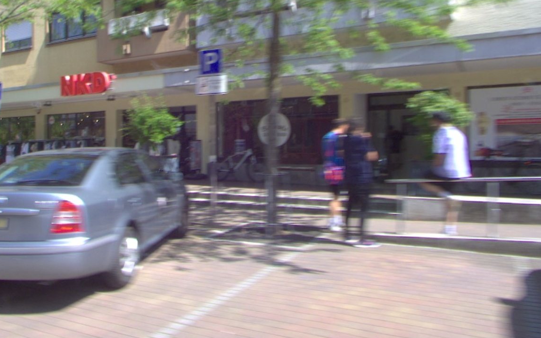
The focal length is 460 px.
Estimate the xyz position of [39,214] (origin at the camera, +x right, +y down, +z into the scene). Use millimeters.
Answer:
(-1983, 382, 3776)

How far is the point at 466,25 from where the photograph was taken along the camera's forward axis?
1148cm

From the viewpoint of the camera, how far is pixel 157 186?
237 inches

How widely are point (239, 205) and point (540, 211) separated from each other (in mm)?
5387

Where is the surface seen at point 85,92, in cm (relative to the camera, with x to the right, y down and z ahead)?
(-569, -225, 1351)

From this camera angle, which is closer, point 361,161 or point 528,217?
point 361,161

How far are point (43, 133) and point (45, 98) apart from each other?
3.60 meters

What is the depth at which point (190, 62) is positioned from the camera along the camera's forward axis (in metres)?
14.6

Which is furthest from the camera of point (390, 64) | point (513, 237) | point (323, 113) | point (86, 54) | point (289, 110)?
point (289, 110)

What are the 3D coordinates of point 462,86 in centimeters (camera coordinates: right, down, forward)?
(446, -188, 1156)

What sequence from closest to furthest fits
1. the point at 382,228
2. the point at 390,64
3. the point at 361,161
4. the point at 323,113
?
the point at 361,161 → the point at 382,228 → the point at 390,64 → the point at 323,113

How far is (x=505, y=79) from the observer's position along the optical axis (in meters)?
11.2

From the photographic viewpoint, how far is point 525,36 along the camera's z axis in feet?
30.0

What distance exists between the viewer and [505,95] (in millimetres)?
11288

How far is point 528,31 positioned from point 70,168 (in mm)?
8405

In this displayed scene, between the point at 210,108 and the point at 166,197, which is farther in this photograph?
the point at 210,108

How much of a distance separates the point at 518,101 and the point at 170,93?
9309 millimetres

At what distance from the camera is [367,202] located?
6564 mm

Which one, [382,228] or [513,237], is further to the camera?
[382,228]

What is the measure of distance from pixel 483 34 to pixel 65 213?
8.43m

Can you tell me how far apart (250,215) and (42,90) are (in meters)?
9.60

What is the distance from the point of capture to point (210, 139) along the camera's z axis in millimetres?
14428

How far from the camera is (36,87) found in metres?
14.7
